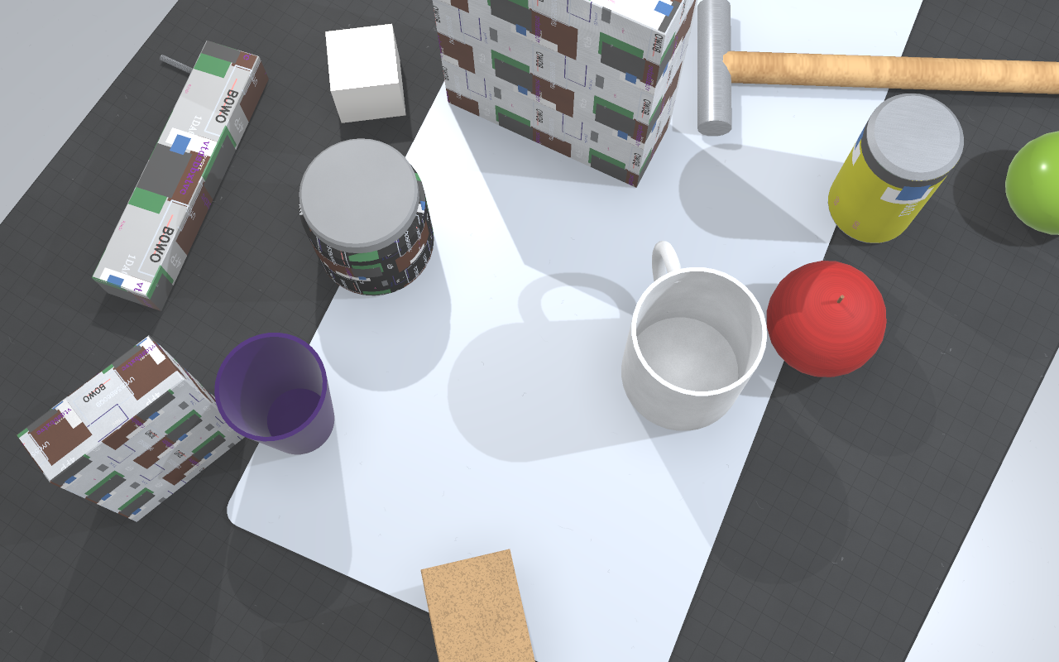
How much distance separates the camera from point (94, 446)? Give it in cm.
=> Point (94, 446) is at a depth of 70 cm.
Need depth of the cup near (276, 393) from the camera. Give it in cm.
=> From the lens, the cup near (276, 393) is about 87 cm away.
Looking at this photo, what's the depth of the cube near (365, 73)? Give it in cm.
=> The camera is separated from the cube near (365, 73) by 90 cm.
